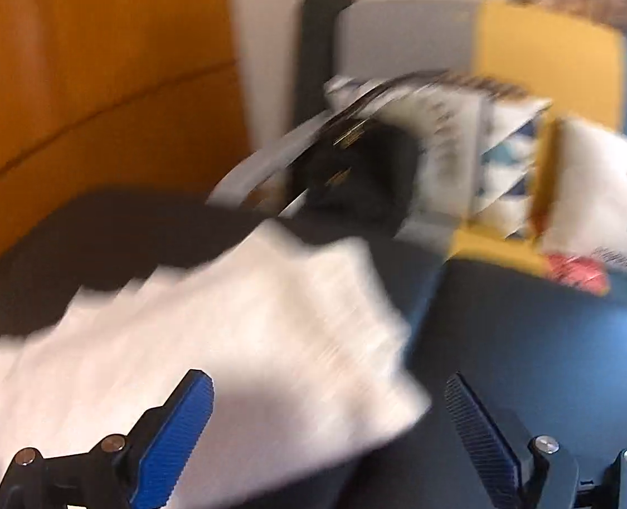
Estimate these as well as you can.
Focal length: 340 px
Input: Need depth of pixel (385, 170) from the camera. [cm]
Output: 63.5
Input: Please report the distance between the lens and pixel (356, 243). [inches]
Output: 15.4
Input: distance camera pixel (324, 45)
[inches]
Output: 35.1
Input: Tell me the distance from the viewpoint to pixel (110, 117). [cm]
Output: 82.6
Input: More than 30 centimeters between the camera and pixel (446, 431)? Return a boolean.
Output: false
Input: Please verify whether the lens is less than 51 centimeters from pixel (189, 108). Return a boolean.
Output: false
